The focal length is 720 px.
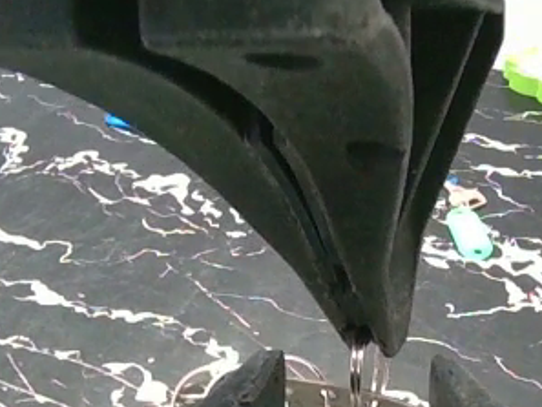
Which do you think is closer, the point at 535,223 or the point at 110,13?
the point at 110,13

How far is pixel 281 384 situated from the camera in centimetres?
13.9

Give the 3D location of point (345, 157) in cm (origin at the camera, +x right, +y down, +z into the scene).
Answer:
(1.1, -0.6, 10.3)

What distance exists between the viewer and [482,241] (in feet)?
1.521

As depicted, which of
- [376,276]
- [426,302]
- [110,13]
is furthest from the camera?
[426,302]

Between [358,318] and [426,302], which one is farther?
[426,302]

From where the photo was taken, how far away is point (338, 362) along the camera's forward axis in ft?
1.301

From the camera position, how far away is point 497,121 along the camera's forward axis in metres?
0.578

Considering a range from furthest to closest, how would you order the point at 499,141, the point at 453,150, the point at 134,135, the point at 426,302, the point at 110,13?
the point at 134,135 → the point at 499,141 → the point at 426,302 → the point at 453,150 → the point at 110,13

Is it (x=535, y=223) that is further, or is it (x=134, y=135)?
(x=134, y=135)

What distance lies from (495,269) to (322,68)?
398 millimetres

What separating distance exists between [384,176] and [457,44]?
3.8 centimetres

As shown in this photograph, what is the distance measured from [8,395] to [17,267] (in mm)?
105

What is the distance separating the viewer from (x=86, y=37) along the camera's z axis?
0.075 meters

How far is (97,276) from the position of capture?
0.468m

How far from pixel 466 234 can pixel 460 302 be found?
6.1 centimetres

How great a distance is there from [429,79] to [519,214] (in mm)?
383

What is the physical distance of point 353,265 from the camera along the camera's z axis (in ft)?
0.425

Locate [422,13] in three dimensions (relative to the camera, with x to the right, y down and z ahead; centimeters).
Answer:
(2.7, -3.4, 12.9)

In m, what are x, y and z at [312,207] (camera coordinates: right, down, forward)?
(0.007, 0.001, 0.120)

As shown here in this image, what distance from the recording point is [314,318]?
0.424m

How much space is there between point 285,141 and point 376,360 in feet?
0.253

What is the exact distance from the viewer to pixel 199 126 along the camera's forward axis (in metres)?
0.101
